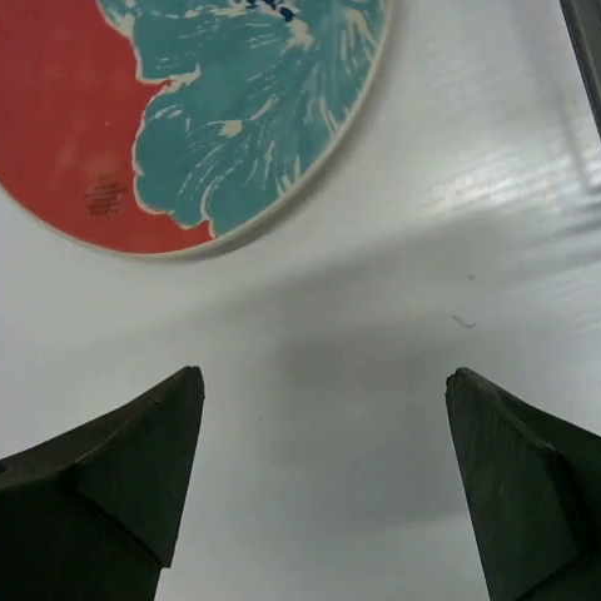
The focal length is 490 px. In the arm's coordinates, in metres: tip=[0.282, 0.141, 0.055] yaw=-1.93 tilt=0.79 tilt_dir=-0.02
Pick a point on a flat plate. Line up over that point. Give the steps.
Flat plate: pixel (163, 114)
Where the gripper would land: (375, 340)
Error right in the picture ≈ -0.091 m
Error up in the picture ≈ 0.097 m
Picture right, in the arm's axes = (cos(yaw), sin(yaw)) = (cos(-1.93), sin(-1.93)) = (-0.352, -0.936)
Picture up, in the arm's axes = (-sin(yaw), cos(yaw)) = (0.936, -0.352)
Move = error right × picture right + error up × picture up = -0.091 × (-0.352, -0.936) + 0.097 × (0.936, -0.352) = (0.123, 0.051) m
Goal = tip + move = (0.282, 0.141) + (0.123, 0.051) = (0.405, 0.192) m
Length of the move = √(0.123² + 0.051²) = 0.133 m
Already lined up (within 0.02 m)? 0.133 ≥ 0.02, so no
